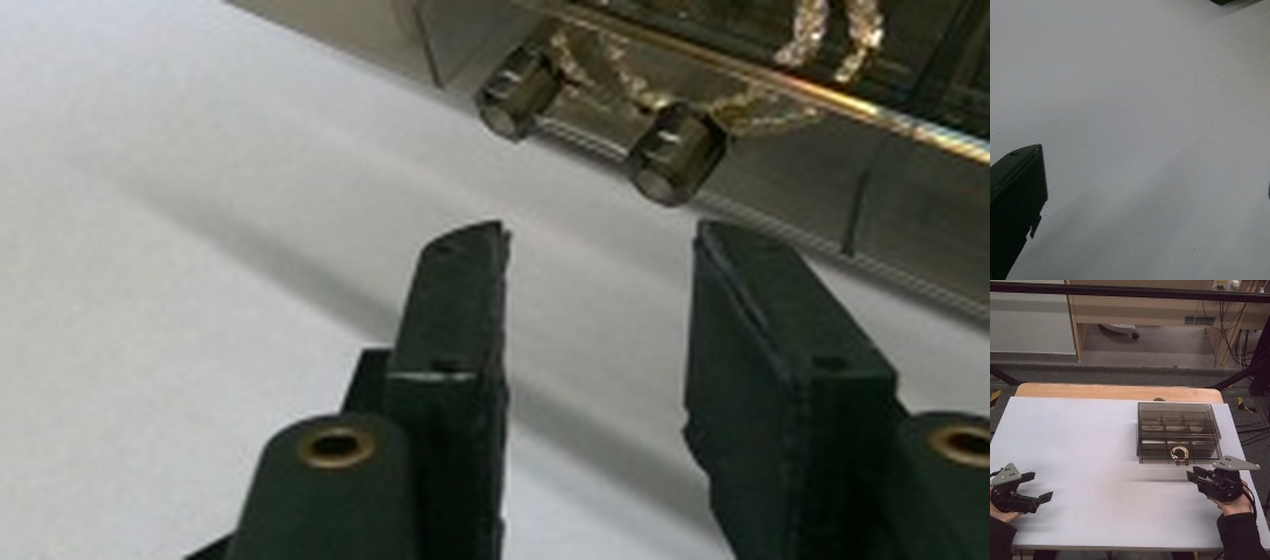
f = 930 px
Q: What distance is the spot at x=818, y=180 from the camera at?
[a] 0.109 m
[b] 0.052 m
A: a
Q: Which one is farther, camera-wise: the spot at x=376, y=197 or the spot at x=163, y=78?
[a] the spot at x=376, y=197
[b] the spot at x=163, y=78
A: b
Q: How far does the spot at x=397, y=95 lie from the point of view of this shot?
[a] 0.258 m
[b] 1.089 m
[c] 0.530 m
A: a
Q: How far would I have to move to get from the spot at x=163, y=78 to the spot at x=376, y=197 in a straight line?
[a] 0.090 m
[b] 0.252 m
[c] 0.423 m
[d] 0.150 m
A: a
